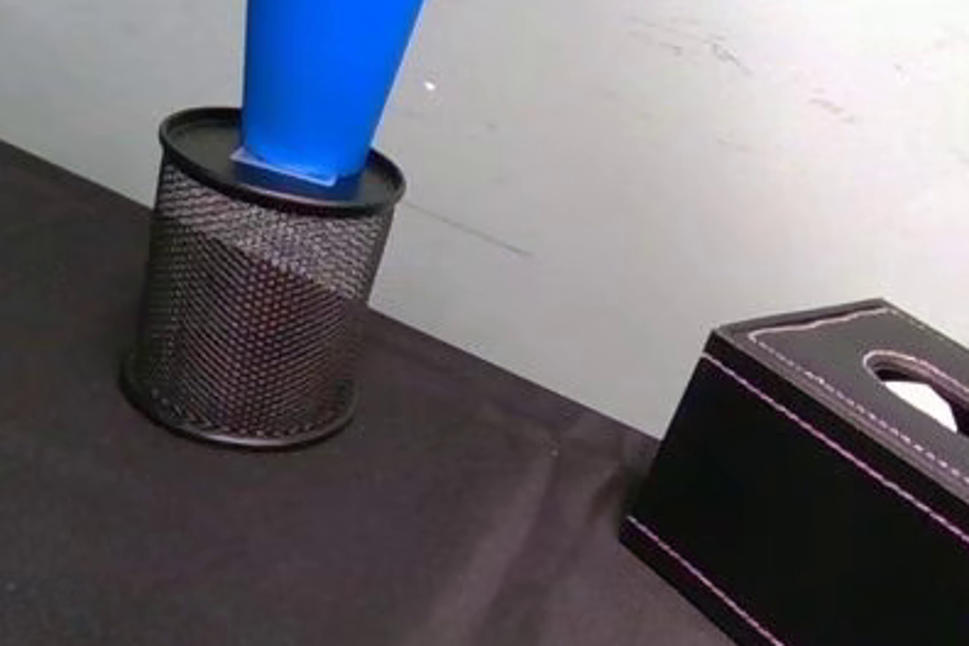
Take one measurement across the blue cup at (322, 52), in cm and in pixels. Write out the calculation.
Actual size ≈ 5.1 cm
Edges: (246, 29), (398, 75)
Apparent size = √((398 - 246)² + (75 - 29)²) = 159 px
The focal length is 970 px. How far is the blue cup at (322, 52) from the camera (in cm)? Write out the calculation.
Distance from the camera = focal length × actual size / apparent size = 970 × 5.1 / 159 = 31.1 cm
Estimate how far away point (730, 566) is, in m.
0.334
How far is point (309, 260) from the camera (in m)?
0.314
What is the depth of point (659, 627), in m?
0.332
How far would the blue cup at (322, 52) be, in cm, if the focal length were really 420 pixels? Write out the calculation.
Distance from the camera = focal length × actual size / apparent size = 420 × 5.1 / 159 = 13.5 cm
